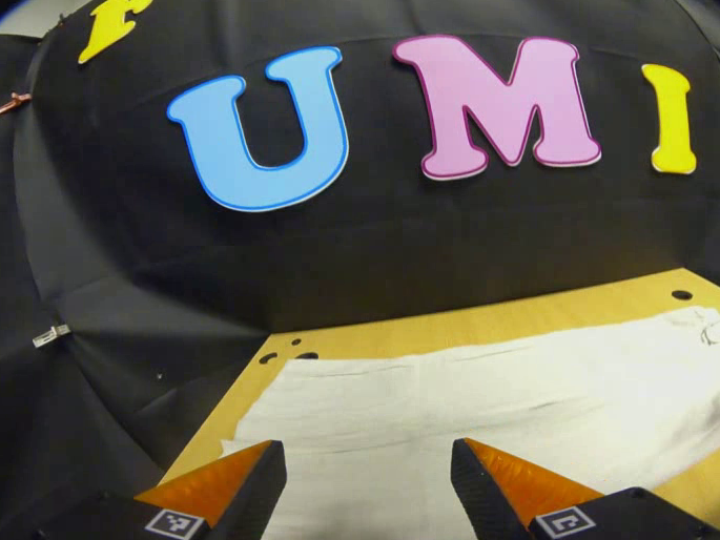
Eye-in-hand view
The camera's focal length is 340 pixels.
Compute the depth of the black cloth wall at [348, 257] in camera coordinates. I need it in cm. Roughly 64.5 cm from the viewpoint.
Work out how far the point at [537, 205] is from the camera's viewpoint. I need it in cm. Its depth is about 54.1 cm.
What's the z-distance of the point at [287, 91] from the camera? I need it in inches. About 19.2 in.
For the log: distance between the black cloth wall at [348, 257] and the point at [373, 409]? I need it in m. That's roughly 0.321 m.
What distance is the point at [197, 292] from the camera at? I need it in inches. Estimated at 28.0 in.
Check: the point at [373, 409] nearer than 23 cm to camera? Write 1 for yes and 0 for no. 0
